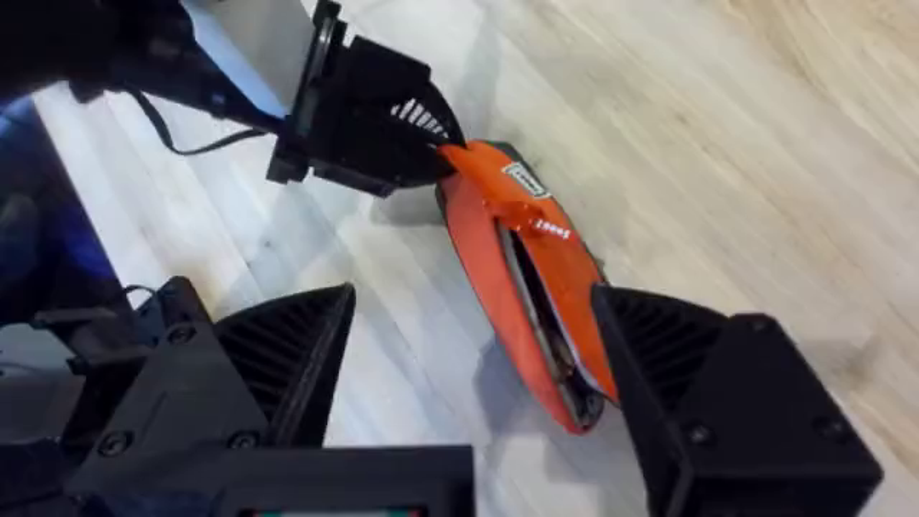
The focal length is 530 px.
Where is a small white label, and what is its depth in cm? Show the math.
Pixel: (514, 170)
Endpoints: (509, 165), (546, 197)
Span in the image = √((546 − 509)² + (197 − 165)²) = 49 px
True span ≈ 3.6 cm
Depth = focal length × true span ÷ span in the image = 530 × 3.6 ÷ 49 = 38.9 cm
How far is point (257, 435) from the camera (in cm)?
11.1
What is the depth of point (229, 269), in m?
0.505
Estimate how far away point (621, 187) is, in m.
0.411
